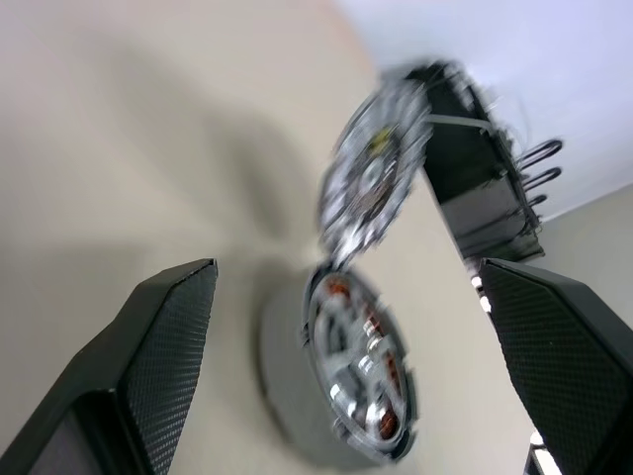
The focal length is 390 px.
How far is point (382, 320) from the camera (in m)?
0.23
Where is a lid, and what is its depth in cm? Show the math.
Location: (379, 150)
Opposite edges: (332, 257), (411, 82)
Apparent size = sqrt((411 - 332)^2 + (257 - 82)^2) = 192 px
True size: about 9.4 cm
Depth = focal length * true size / apparent size = 390 * 9.4 / 192 = 19.1 cm
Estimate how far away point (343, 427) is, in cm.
15.2
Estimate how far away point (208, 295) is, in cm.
9.7
